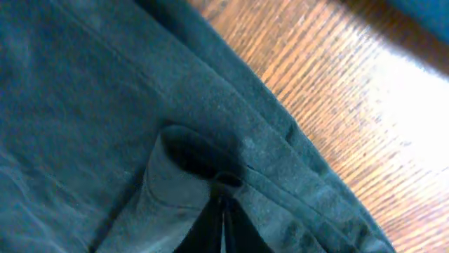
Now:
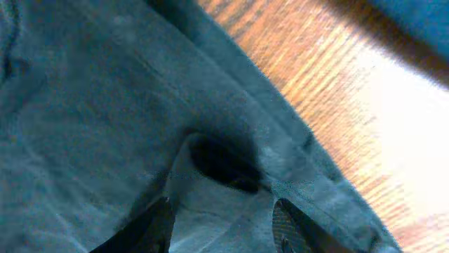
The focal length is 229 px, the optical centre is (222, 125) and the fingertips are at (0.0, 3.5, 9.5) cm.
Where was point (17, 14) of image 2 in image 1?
out of view
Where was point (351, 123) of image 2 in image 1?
[336, 110]
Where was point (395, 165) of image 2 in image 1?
[384, 154]
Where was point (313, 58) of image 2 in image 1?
[294, 41]
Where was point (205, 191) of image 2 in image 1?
[185, 186]
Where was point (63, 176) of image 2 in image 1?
[38, 176]
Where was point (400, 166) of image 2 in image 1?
[388, 156]
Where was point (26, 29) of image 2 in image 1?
out of view
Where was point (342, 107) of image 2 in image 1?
[326, 93]
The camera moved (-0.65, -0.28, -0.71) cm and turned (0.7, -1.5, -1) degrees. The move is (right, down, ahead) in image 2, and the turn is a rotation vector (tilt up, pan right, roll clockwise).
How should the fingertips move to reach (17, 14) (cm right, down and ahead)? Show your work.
Match in image 1: out of view, so can't triangulate
Estimated depth: about 10.5 cm
Right of the camera = (x - centre x) * depth / focal length = (17 - 222) * 10.5 / 229 = -9.4 cm
Down from the camera = (y - centre y) * depth / focal length = (14 - 125) * 10.5 / 229 = -5.1 cm
Offset = (right, down, depth) - fingertips = (-9.4, -5.1, 10.5) - (0.0, 3.5, 9.5) = (-9.4, -8.6, 1.0) cm
Would closing now pinch that exact spot? no
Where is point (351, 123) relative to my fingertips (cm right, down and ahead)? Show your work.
Match in image 1: (336, 110)
Lens distortion: small
Without the rotation = (336, 110) rotated by (-0.7, 1.5, 1) degrees = (344, 115)
Parallax in y = 115 - 123 = -8 px, too small to triangulate
Estimated depth: about 8.8 cm
Right of the camera = (x - centre x) * depth / focal length = (351 - 222) * 8.8 / 229 = 5.0 cm
Down from the camera = (y - centre y) * depth / focal length = (123 - 125) * 8.8 / 229 = -0.1 cm
Offset = (right, down, depth) - fingertips = (5.0, -0.1, 8.8) - (0.0, 3.5, 9.5) = (5.0, -3.6, -0.7) cm
Would closing now pinch that exact spot? no
